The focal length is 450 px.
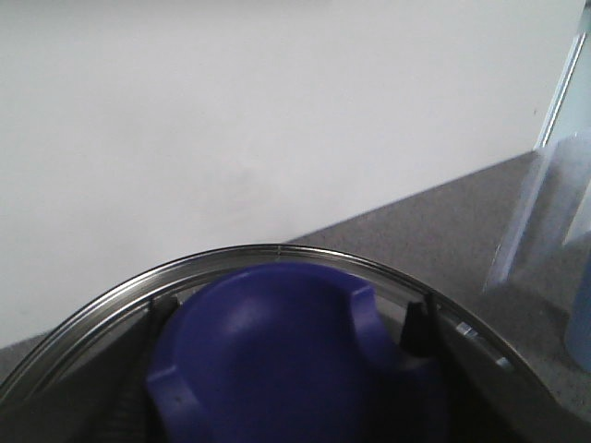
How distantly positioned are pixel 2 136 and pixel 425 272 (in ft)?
1.226

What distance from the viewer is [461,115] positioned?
55.1 cm

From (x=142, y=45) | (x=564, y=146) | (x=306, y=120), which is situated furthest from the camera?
(x=564, y=146)

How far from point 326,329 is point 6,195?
0.298 meters

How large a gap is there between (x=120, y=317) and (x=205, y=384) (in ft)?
0.302

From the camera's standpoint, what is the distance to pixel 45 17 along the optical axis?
0.277 meters

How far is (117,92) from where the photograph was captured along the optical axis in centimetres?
32.1

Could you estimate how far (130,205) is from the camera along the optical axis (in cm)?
36.8

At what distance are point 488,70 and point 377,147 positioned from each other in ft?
0.563

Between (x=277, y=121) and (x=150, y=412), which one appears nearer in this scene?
(x=150, y=412)

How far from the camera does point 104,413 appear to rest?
6.6cm

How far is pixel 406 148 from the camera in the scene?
0.525 m

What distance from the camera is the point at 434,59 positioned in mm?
481

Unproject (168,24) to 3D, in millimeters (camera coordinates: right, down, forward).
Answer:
(-89, -123, 318)

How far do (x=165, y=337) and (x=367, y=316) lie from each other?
42mm

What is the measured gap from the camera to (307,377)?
0.094 m

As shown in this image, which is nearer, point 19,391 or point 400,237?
point 19,391

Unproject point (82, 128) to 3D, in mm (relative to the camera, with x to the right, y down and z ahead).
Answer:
(-150, -51, 319)

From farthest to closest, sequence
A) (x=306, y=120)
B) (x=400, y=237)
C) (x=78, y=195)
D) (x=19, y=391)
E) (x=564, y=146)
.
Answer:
(x=564, y=146)
(x=400, y=237)
(x=306, y=120)
(x=78, y=195)
(x=19, y=391)

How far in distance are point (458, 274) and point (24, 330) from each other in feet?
1.286

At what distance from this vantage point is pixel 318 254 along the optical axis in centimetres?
19.8

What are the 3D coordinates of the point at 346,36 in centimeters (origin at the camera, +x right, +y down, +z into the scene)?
(4.5, -14.7, 40.6)
